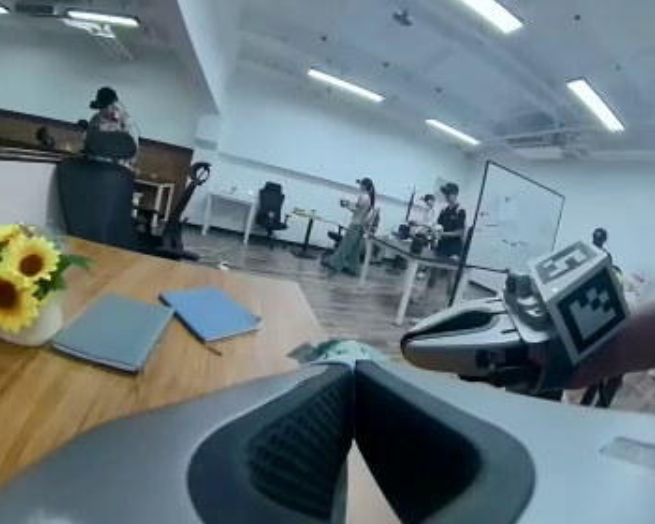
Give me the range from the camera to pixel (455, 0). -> 197.1 cm.
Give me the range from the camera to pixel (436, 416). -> 6.7 cm.
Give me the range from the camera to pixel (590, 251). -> 17.4 cm.
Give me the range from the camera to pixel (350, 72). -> 408.9 cm.
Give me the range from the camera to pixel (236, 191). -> 501.4 cm.
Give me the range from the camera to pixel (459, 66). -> 315.1 cm.
